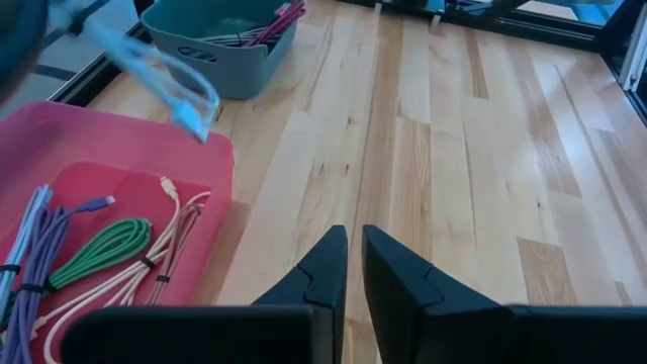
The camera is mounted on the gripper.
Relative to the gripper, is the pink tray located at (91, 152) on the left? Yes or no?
yes
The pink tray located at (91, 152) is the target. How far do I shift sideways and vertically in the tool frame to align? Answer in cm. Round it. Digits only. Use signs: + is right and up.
[-24, -2]
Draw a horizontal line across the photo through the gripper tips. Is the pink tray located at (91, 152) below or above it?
above
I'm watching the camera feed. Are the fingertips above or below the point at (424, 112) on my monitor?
below
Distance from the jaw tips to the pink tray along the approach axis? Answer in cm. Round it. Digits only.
21
